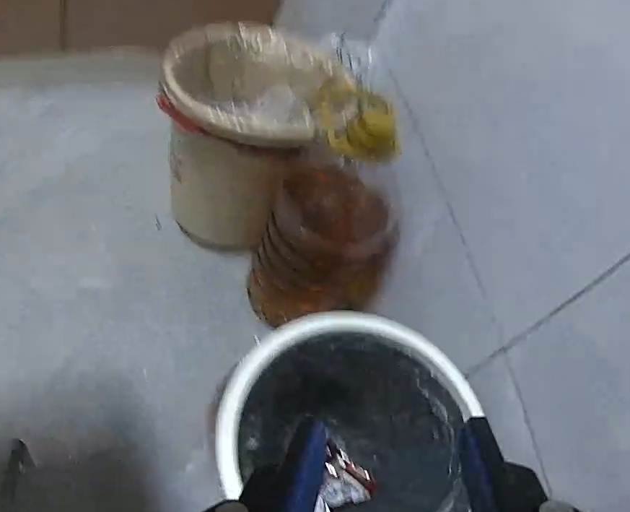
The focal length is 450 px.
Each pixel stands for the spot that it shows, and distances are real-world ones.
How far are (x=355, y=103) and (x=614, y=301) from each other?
33.6cm

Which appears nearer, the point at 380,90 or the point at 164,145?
the point at 380,90

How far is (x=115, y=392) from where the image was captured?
543 mm

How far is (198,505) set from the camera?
1.591ft

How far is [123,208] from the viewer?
71.9cm

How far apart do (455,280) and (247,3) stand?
710mm

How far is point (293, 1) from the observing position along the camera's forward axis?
0.72 meters

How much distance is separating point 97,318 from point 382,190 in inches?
18.12

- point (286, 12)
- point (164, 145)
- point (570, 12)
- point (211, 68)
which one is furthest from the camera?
point (164, 145)

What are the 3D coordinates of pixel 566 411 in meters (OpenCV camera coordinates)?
(0.204, 0.126, 0.305)

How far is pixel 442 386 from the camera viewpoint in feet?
1.32

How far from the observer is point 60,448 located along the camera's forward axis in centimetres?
47.5

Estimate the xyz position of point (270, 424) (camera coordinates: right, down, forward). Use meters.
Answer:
(-0.047, 0.161, 0.406)

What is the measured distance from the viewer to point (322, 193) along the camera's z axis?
1.783 feet

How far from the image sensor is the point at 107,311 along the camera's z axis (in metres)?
0.61

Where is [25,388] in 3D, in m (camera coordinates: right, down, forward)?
(-0.414, 0.163, 0.503)

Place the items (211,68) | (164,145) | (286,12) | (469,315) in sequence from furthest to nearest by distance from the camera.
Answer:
(164,145) > (286,12) > (211,68) > (469,315)

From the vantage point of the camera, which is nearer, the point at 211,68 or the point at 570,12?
the point at 570,12

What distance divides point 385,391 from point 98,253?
0.50 meters

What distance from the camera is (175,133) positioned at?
566 mm

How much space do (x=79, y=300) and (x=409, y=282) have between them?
485mm

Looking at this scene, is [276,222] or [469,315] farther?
[276,222]

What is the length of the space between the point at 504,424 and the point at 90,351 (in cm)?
54.0
